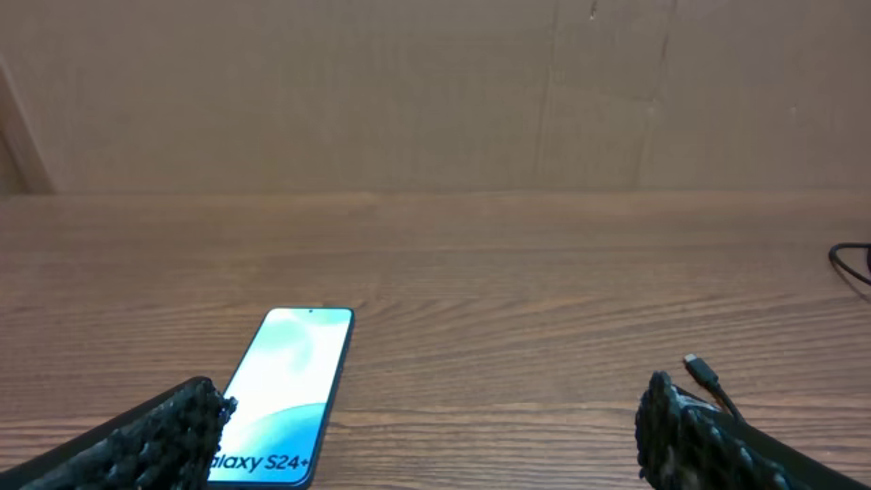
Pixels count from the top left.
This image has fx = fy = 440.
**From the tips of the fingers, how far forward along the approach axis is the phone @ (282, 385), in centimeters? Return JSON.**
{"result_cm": 16.0}

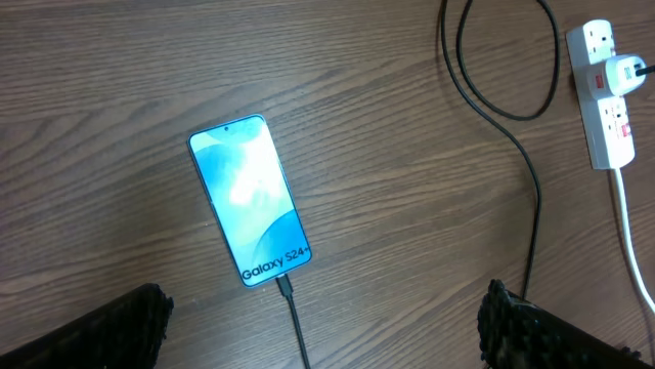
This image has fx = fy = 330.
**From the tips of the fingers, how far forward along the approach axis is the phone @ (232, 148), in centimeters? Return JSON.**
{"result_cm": 22.9}

